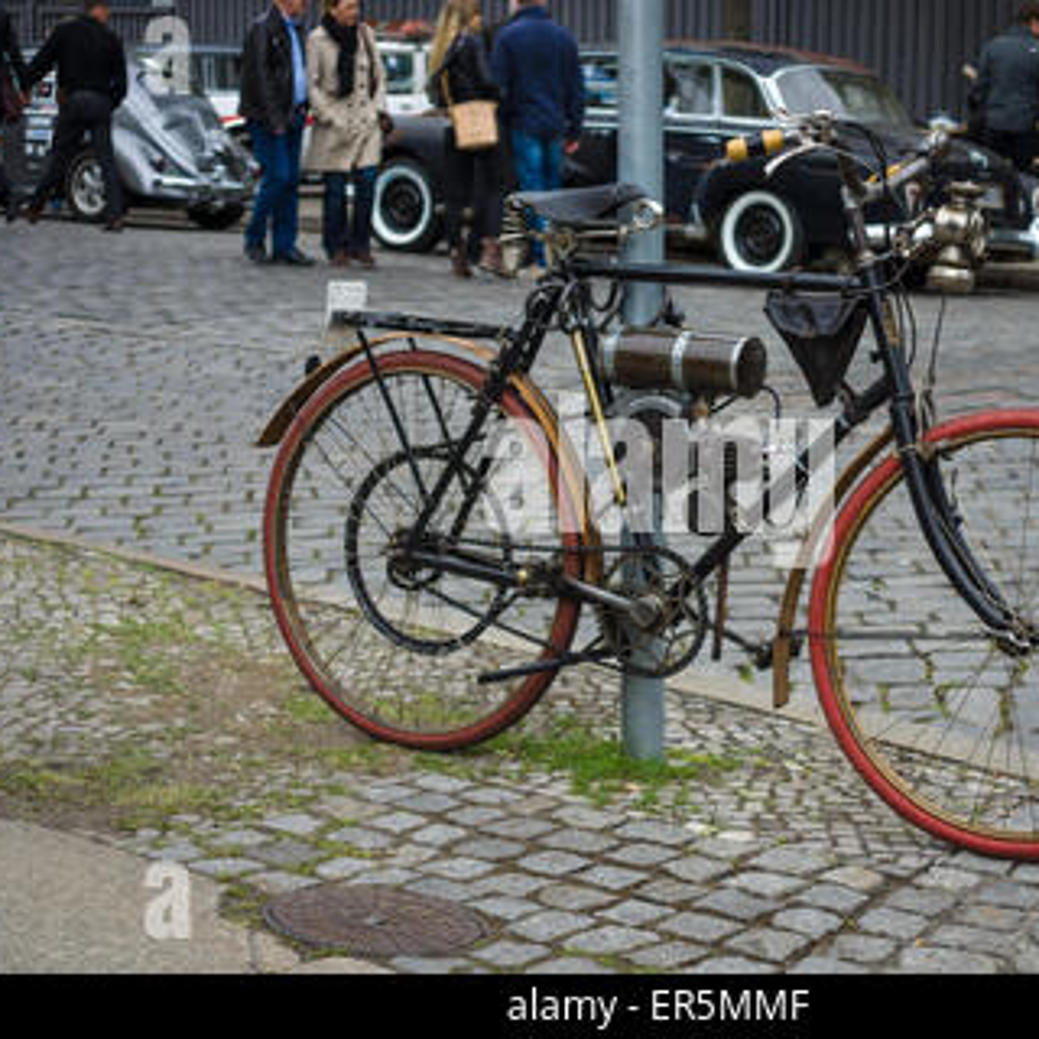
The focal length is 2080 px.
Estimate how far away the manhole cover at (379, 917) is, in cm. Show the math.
Edges: (263, 911), (495, 929)
True span ≈ 40.9 cm
Span in the image = sqrt((495 - 263)^2 + (929 - 911)^2) = 233 px
Distance from the camera = focal length * true span / span in the image = 2080 * 40.9 / 233 = 365.1 cm
